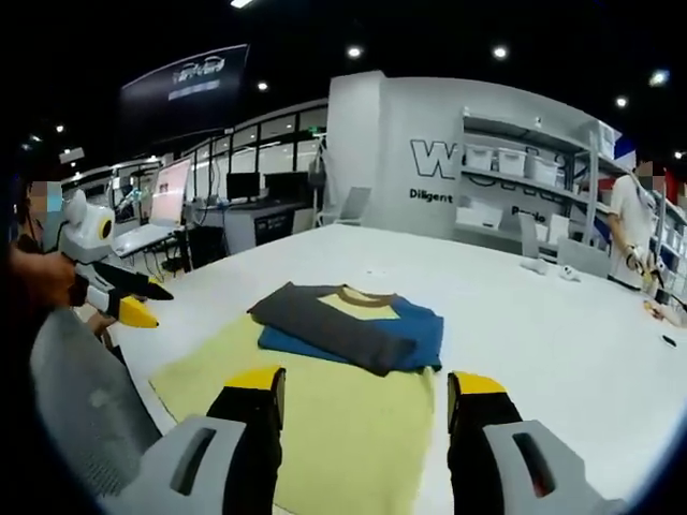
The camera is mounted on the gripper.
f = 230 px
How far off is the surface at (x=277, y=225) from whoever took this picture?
approximately 239.7 centimetres
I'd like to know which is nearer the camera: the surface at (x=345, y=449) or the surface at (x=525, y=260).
the surface at (x=345, y=449)
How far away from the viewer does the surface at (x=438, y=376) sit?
approximately 28.1 centimetres
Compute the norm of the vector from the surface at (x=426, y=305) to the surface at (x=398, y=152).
approximately 256.7 centimetres
